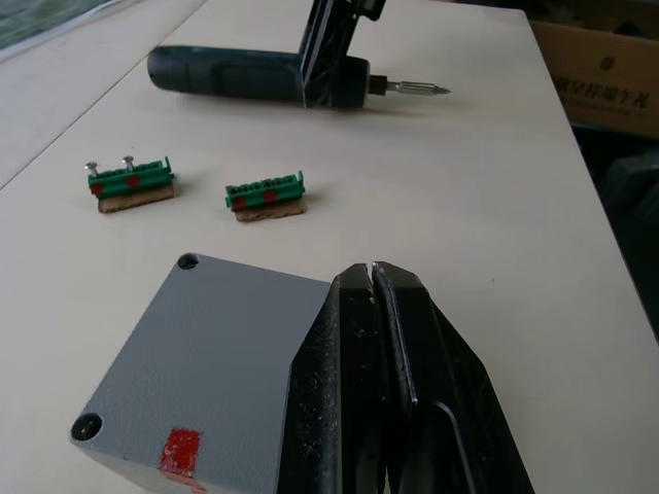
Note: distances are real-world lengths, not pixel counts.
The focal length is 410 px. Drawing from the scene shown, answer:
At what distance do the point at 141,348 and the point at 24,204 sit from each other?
0.172 m

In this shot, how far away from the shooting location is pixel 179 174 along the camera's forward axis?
260mm

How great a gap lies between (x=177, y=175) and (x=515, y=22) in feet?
1.470

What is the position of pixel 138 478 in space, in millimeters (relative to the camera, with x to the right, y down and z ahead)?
(-61, 72, 125)

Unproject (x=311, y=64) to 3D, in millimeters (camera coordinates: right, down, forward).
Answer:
(-14, -130, 283)

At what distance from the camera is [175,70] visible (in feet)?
0.974

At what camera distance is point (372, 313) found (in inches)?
2.75

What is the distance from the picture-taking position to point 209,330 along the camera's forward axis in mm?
130

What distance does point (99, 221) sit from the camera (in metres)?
0.228

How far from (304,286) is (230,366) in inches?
1.47

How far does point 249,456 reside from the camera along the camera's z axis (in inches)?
4.14

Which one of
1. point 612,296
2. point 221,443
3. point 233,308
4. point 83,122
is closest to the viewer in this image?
point 221,443

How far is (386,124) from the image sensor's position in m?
0.311

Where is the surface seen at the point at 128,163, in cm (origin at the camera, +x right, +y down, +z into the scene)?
(-12.1, -5.1, 23.8)

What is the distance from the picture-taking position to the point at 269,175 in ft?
0.868

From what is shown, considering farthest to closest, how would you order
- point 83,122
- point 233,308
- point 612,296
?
point 83,122 → point 612,296 → point 233,308

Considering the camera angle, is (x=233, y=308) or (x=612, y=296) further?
(x=612, y=296)

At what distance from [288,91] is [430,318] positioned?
0.270 metres

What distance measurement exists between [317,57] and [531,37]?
1.013 ft

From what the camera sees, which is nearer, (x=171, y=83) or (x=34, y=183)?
(x=34, y=183)

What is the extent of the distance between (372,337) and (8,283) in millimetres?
211

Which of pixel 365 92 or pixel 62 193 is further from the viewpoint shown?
pixel 365 92

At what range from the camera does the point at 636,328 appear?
0.662 feet
